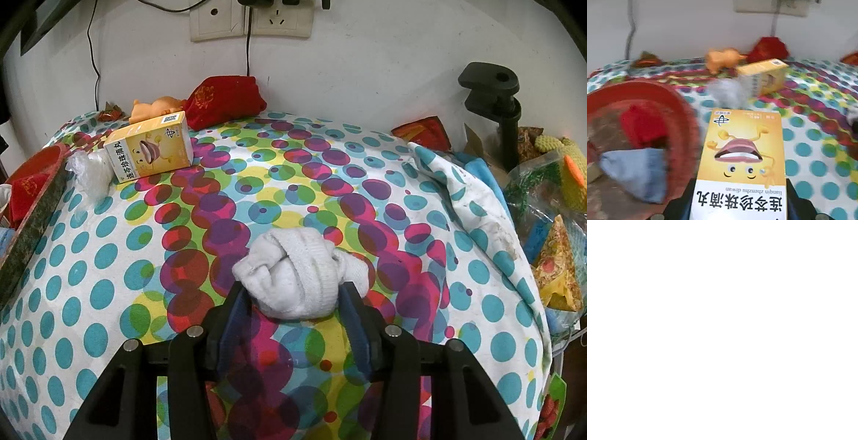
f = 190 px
From the lens, the spotted cloth @ 818,166 is about 20 cm away.
The vector from the spotted cloth @ 818,166 to the blue cloth @ 636,169 has a length of 21 cm.
The red pouch @ 641,126 and the round red tray @ 679,108 are 7 cm apart.
Straight-line distance, the flat yellow medicine box @ 742,154 to the spot at 652,196: 12 cm.
The direct distance between the spot at 777,40 and the spot at 641,73 works out to 32 cm.
The z-distance from the camera to the spot at 847,70 is 40 cm.
Relative to the camera, the spot at 652,85 sits at a depth of 30 cm.
